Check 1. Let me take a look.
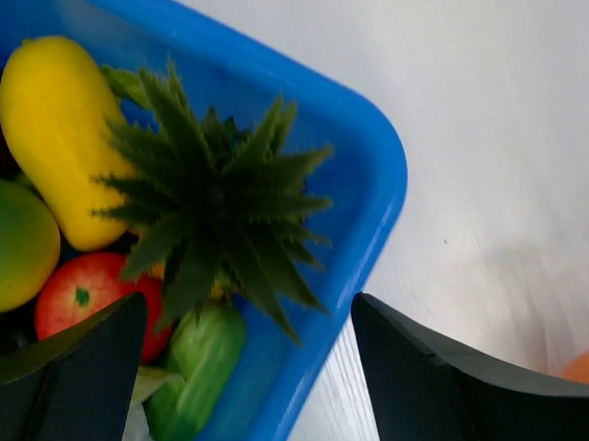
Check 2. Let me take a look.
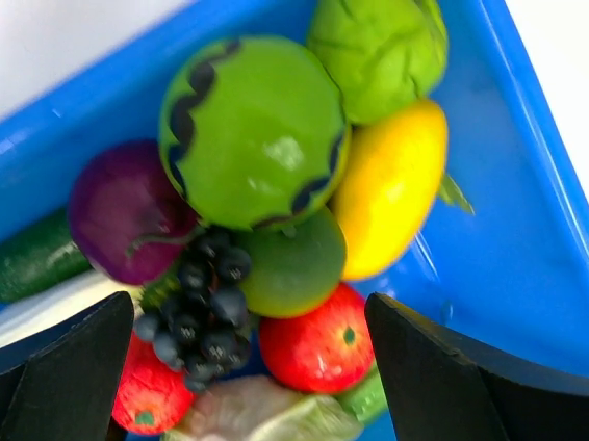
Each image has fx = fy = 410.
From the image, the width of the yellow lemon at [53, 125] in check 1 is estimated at 2.5 inches.
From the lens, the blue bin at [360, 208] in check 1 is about 7.2 inches away.
